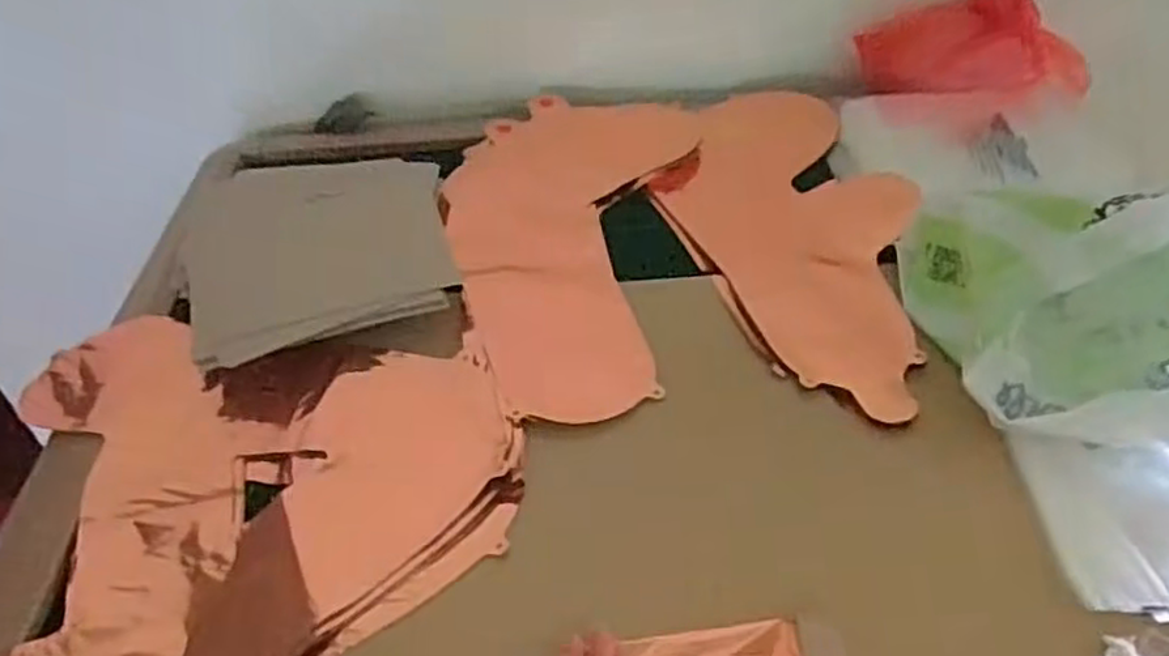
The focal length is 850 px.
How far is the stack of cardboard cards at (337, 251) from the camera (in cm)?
73.9
